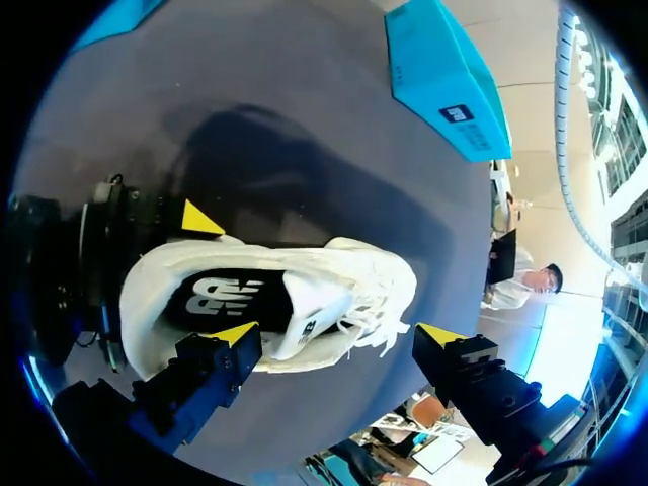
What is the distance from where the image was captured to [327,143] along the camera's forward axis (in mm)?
220

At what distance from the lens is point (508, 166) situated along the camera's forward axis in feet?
4.21

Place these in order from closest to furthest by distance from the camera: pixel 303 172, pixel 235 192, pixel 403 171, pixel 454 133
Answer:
pixel 235 192 < pixel 303 172 < pixel 403 171 < pixel 454 133

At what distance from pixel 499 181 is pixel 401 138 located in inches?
53.75

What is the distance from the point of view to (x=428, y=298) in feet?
1.30

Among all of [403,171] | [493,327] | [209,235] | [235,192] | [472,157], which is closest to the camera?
[209,235]

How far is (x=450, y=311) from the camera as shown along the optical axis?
486 mm

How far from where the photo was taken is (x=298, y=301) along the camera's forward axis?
10.1cm

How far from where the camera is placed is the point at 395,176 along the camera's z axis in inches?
11.57

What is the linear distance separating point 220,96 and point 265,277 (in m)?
0.18

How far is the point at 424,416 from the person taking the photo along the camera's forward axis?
1.18 m

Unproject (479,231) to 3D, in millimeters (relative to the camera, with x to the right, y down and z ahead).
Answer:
(457, -57, 580)

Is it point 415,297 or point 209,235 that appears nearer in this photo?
point 209,235

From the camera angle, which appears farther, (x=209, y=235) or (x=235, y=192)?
(x=235, y=192)

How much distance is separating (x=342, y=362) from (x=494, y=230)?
1.78 meters

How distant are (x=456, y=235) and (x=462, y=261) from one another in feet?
0.31

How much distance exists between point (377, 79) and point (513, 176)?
1807 mm

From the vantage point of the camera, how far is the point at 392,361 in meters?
0.35

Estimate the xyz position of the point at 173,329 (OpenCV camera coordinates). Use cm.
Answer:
(-12.1, 6.0, 11.5)

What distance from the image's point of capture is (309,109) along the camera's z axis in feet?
0.66

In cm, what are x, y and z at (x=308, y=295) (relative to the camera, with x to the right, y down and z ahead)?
(-1.5, 2.4, 10.7)

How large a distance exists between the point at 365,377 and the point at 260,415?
18.0 centimetres
